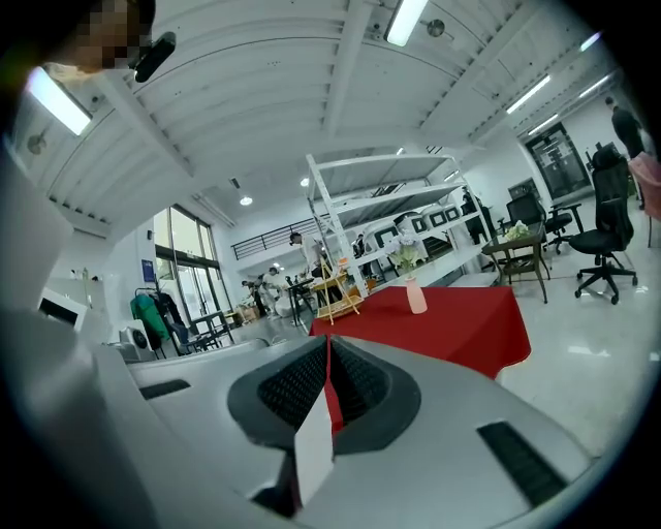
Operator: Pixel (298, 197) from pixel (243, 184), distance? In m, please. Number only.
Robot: 2.46
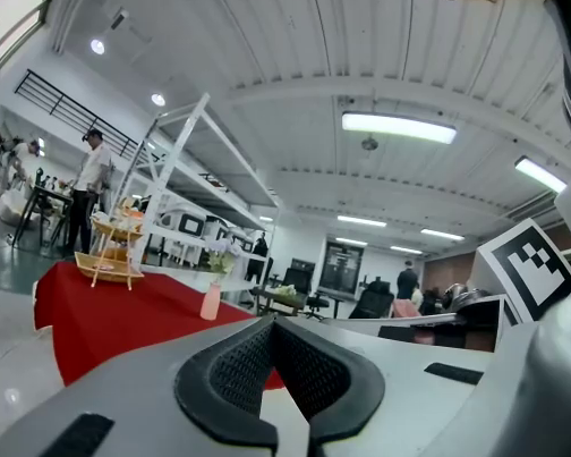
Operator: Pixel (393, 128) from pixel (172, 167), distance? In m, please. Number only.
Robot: 1.94
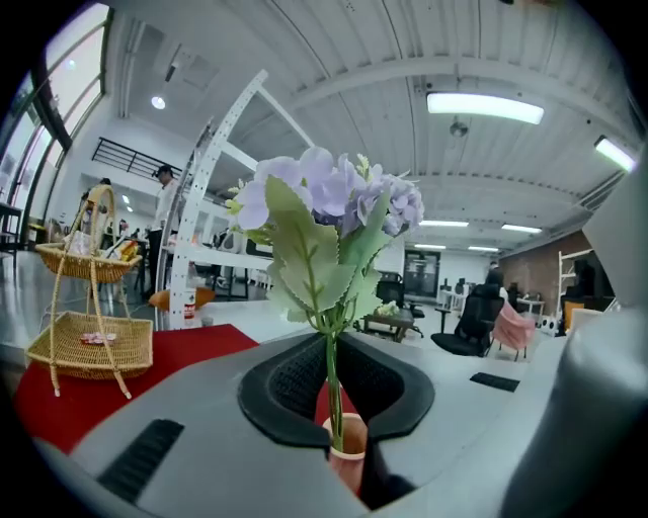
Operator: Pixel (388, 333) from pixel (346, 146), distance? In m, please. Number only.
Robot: 2.66
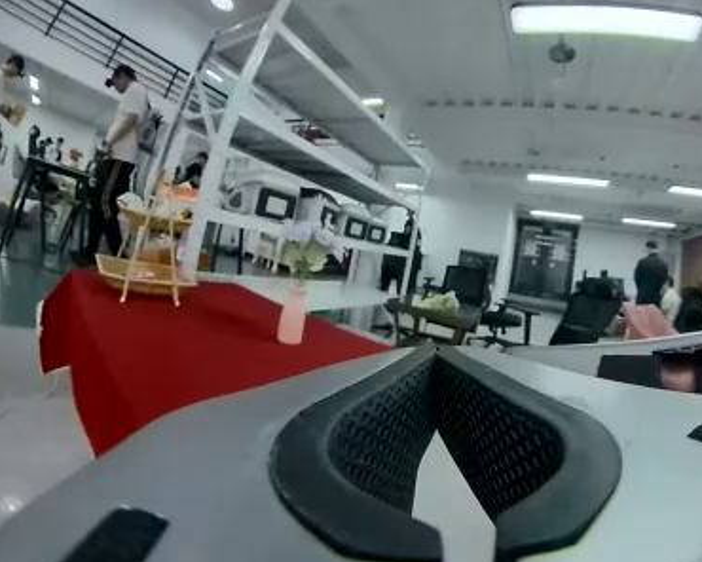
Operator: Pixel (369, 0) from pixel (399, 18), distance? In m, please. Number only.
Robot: 0.29
